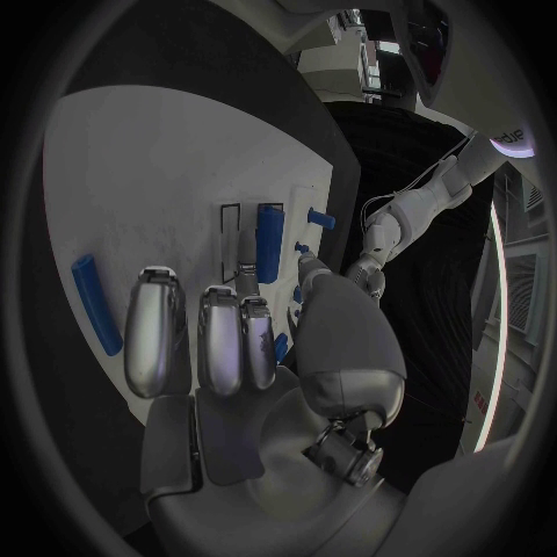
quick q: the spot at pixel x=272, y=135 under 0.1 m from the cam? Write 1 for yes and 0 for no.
0
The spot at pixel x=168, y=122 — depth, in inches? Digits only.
2.6
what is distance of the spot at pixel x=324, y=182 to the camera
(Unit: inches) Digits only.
11.0
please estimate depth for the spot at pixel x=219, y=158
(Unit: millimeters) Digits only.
106
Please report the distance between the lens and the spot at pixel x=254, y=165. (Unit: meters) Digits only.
0.136
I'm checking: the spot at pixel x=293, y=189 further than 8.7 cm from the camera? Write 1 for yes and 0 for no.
1
